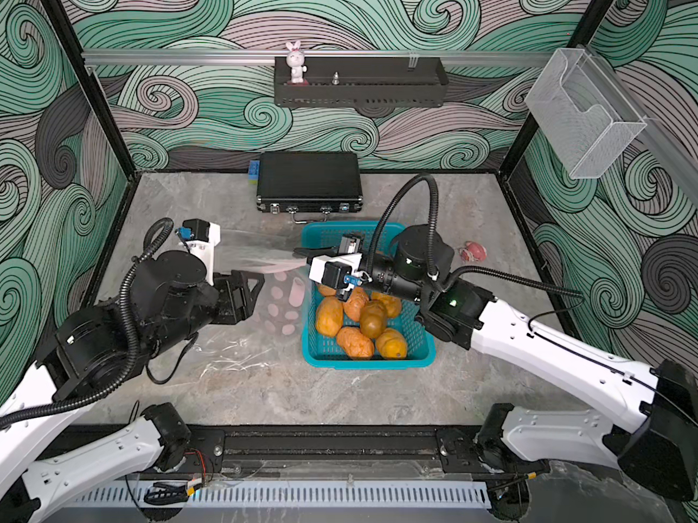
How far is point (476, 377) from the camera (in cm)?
84.3
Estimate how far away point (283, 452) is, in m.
0.759
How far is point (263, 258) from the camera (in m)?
0.629
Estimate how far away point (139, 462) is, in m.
0.601
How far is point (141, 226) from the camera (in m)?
1.112
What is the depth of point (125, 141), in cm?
119.7
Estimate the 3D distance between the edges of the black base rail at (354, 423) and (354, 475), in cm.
8.5
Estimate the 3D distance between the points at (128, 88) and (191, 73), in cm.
18.4
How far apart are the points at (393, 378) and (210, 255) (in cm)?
53.3
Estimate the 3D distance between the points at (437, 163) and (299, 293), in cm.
75.1
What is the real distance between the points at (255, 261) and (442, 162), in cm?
85.5
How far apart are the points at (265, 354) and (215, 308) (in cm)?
40.1
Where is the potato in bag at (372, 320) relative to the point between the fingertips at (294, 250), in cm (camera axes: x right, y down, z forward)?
16.2, 17.0, 20.0
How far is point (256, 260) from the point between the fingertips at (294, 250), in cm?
6.2
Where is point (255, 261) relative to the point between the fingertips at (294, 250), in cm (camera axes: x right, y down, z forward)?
-6.2, 1.8, -0.2
